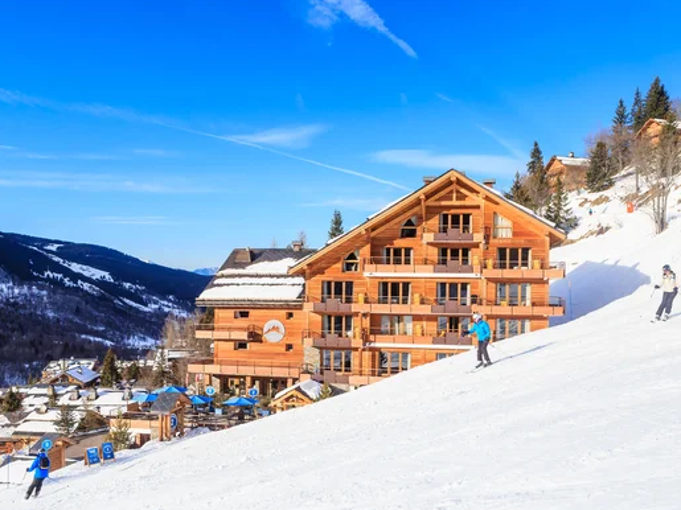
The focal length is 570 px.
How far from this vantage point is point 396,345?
1387 inches

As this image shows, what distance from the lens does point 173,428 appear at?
25.3 meters

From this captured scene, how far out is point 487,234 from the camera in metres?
35.5

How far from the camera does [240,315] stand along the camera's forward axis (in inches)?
1581

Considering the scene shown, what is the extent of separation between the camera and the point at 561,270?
1344 inches

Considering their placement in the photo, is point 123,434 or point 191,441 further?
point 123,434

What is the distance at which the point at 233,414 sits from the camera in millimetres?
33537

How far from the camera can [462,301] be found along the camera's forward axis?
35.5 metres

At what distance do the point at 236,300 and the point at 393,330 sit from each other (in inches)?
444

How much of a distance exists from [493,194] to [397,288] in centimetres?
834

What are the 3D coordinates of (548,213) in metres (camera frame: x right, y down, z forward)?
(22.54, -4.52, 61.74)

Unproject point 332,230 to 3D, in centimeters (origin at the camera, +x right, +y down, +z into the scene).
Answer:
(-95, -296, 6939)

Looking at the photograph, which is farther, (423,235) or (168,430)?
(423,235)

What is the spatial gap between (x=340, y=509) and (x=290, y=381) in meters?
30.5

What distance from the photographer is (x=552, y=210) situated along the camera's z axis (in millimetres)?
61735

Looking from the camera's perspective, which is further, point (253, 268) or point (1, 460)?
point (253, 268)

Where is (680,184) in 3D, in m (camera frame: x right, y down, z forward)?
(32.39, -6.74, 54.02)

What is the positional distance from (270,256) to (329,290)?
29.6 ft

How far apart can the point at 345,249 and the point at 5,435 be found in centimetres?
3565

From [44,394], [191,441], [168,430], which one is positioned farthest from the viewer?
[44,394]

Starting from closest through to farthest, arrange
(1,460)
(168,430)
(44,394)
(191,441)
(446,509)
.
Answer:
1. (446,509)
2. (191,441)
3. (168,430)
4. (1,460)
5. (44,394)

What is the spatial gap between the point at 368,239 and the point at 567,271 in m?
21.2

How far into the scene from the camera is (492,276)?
34556 mm
